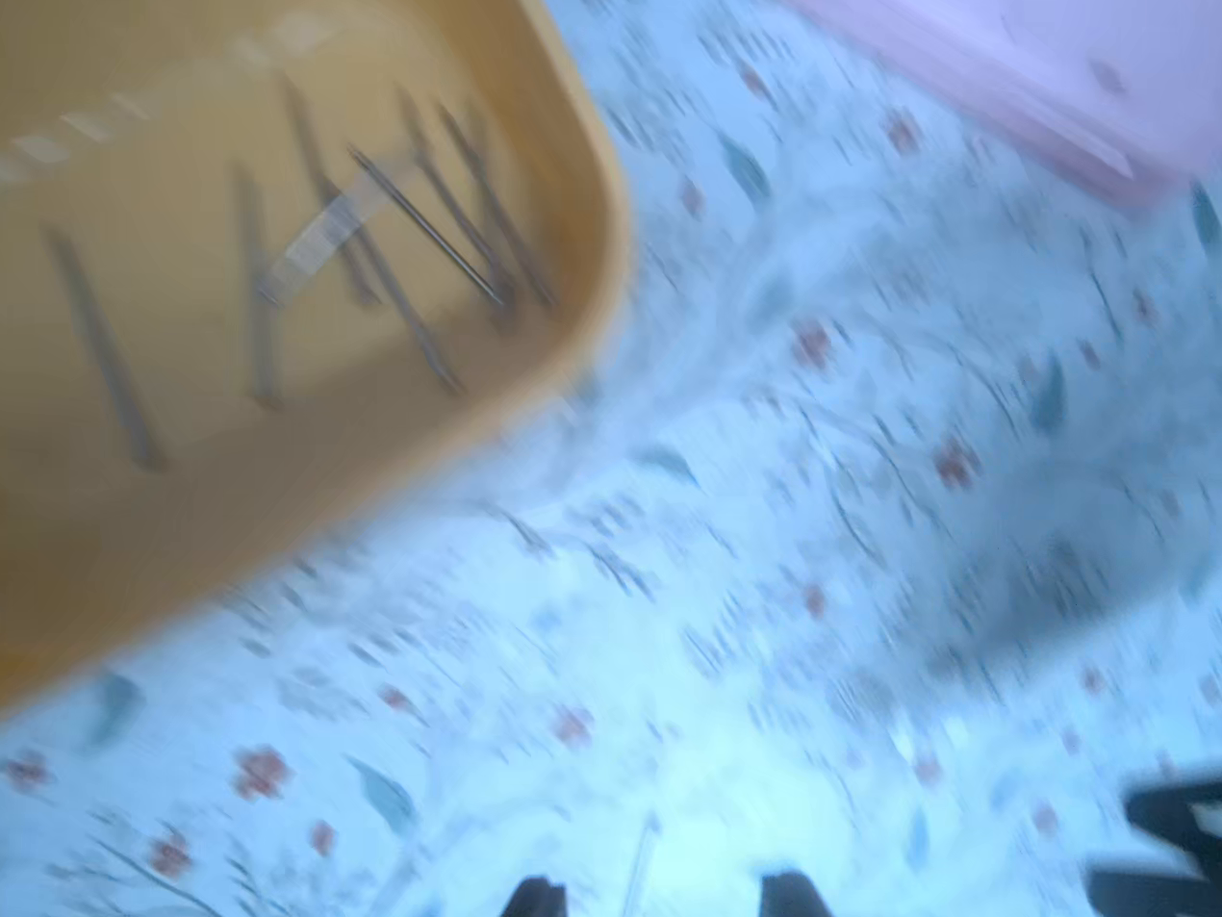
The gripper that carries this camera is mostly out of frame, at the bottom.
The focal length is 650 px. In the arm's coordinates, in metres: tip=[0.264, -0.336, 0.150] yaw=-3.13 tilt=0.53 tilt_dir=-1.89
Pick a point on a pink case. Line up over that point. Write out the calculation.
Pink case: at (1100, 59)
Where the gripper would land: (581, 704)
Gap right in the image: about 0.186 m
Gap up in the image: about 0.220 m
Image right, in the arm's axes = (cos(yaw), sin(yaw)) = (cos(-3.13), sin(-3.13)) = (-1.000, -0.012)
Image up, in the arm's axes = (-sin(yaw), cos(yaw)) = (0.012, -1.000)
Move = gap right * image right + gap up * image up = 0.186 * (-1.000, -0.012) + 0.220 * (0.012, -1.000) = (-0.183, -0.222) m
Goal = tip + move = (0.264, -0.336) + (-0.183, -0.222) = (0.081, -0.558) m
Length of the move = sqrt((-0.183)^2 + (-0.222)^2) = 0.288 m
Already lined up (within 0.02 m)? 0.288 >= 0.02, so no
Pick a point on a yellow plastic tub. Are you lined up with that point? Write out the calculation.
Yellow plastic tub: at (10, 147)
Where the gripper would land: (581, 704)
Gap right in the image: about -0.175 m
Gap up in the image: about 0.166 m
Image right, in the arm's axes = (cos(yaw), sin(yaw)) = (cos(-3.13), sin(-3.13)) = (-1.000, -0.012)
Image up, in the arm's axes = (-sin(yaw), cos(yaw)) = (0.012, -1.000)
Move = gap right * image right + gap up * image up = -0.175 * (-1.000, -0.012) + 0.166 * (0.012, -1.000) = (0.177, -0.164) m
Goal = tip + move = (0.264, -0.336) + (0.177, -0.164) = (0.441, -0.500) m
Length of the move = sqrt(0.177^2 + (-0.164)^2) = 0.241 m
Lined up (within 0.02 m)? 0.241 >= 0.02, so no
